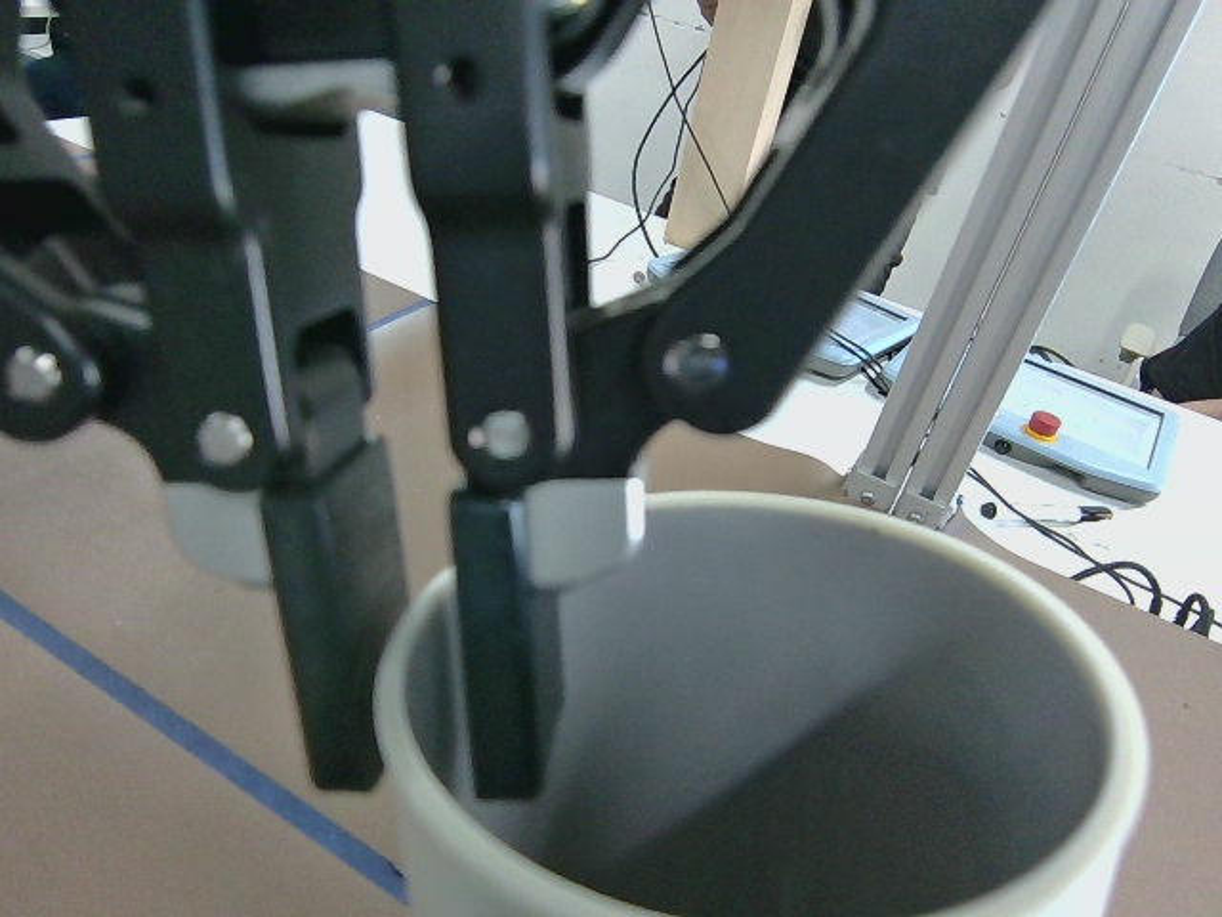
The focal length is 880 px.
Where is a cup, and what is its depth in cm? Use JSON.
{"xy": [829, 711], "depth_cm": 14.5}
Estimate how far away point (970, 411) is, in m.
0.527
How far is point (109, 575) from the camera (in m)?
0.421
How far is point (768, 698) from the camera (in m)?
0.150
